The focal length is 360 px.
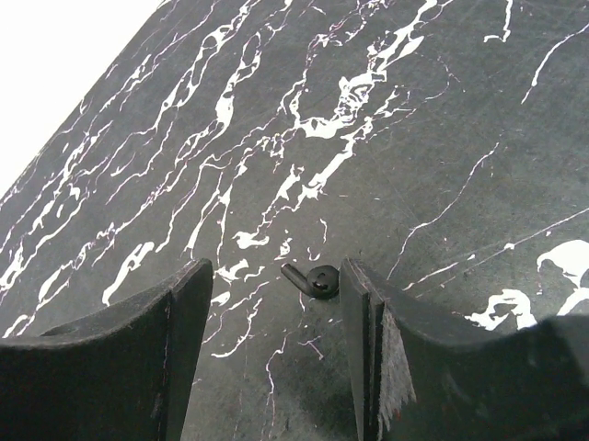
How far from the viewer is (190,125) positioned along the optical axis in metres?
0.265

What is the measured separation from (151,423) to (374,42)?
0.221m

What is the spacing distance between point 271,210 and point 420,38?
130mm

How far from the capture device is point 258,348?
7.13 inches

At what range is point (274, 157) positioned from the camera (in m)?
0.220

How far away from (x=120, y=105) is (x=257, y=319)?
9.55 inches

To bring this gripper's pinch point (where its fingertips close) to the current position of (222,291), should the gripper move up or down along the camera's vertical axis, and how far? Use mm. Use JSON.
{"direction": "down", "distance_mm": 21}

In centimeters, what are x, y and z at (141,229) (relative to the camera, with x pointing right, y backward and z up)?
(-10.6, -24.9, -0.4)

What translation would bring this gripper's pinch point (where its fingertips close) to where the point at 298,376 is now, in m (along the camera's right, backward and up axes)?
(0.010, -0.018, -0.054)

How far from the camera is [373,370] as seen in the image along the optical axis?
93mm

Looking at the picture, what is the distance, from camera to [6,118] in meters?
0.343

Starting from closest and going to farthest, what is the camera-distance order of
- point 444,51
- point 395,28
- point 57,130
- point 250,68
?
1. point 444,51
2. point 395,28
3. point 250,68
4. point 57,130

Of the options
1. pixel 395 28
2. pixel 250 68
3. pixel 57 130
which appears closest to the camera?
pixel 395 28

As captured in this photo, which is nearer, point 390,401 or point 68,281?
point 390,401

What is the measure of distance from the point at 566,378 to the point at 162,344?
81 mm

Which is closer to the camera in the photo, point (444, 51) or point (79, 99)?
point (444, 51)

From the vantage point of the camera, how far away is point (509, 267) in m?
0.146

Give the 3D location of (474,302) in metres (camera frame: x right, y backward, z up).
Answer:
(0.073, -0.147, -0.032)

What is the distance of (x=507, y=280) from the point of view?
0.475 feet

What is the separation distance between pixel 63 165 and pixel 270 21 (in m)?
0.223

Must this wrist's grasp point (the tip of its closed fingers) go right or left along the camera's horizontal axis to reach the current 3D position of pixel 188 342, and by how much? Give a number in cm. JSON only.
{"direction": "left", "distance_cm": 2.5}

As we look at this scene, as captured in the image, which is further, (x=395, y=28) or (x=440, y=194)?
(x=395, y=28)

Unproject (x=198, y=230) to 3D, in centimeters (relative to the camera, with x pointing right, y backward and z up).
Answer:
(-6.0, -22.6, -0.4)

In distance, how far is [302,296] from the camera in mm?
181

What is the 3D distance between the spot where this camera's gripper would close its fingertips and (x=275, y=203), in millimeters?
65

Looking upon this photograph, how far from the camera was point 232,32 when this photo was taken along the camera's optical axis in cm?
28.3
